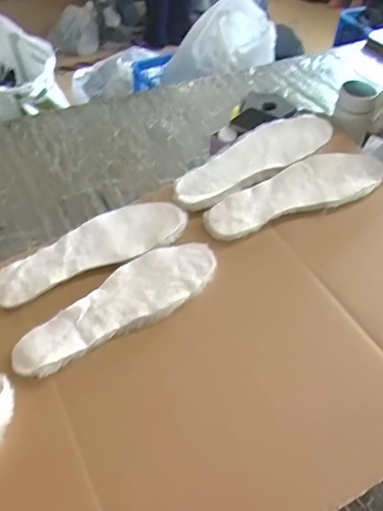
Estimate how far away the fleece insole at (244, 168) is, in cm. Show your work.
Opposite edges: (177, 202), (326, 120)
True span ≈ 27.3 cm
Span in pixels = sqrt((326 - 177)^2 + (202 - 120)^2) = 170 px
Focal length ≈ 470 px
Depth = focal length * true span / span in pixels = 470 * 27.3 / 170 = 75.5 cm
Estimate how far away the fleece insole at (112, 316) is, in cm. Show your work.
Opposite edges: (10, 358), (215, 255)
True span ≈ 30.3 cm
Span in pixels = sqrt((215 - 10)^2 + (358 - 255)^2) = 229 px
Depth = focal length * true span / span in pixels = 470 * 30.3 / 229 = 62.2 cm
